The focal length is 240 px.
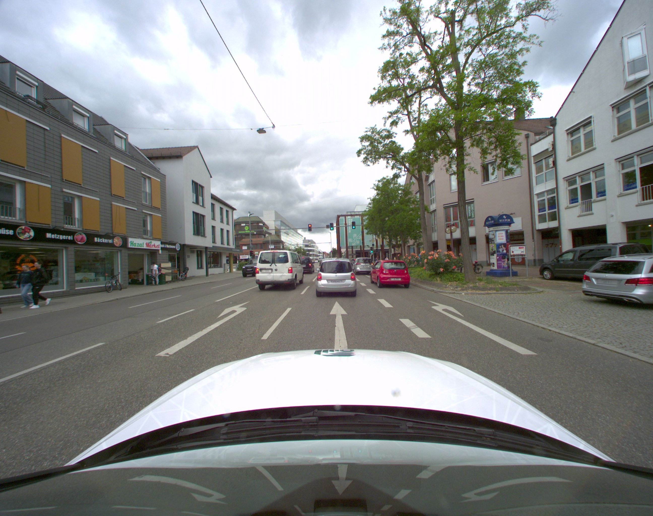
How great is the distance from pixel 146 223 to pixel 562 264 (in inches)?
1058

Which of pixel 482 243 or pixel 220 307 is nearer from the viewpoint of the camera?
pixel 220 307

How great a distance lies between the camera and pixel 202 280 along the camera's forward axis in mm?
22941

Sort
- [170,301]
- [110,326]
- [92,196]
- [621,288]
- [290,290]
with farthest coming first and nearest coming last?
[92,196] → [290,290] → [170,301] → [621,288] → [110,326]

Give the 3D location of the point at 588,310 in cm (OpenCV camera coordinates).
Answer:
(702, 145, 665)

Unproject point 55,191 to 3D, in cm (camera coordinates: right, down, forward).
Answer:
(-1376, -321, 1220)

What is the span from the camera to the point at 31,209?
36.6 feet

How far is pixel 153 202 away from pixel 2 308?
1201cm

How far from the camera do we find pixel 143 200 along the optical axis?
1832 centimetres

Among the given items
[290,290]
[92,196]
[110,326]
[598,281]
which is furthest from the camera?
[92,196]

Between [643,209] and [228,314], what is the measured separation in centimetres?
2202

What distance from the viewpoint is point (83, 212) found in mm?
13479

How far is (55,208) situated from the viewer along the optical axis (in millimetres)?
12165

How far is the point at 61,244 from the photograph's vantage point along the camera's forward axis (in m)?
12.4

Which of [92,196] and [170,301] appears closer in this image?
[170,301]

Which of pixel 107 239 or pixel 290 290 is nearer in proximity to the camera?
pixel 290 290

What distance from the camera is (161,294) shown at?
43.3ft

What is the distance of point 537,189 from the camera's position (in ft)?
71.8

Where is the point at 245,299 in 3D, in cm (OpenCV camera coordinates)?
(-320, 161, 918)

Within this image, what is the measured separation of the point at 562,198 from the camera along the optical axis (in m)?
18.4

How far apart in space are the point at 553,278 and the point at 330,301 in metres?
13.3

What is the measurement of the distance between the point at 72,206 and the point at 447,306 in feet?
76.2

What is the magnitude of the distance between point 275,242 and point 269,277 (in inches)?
2448
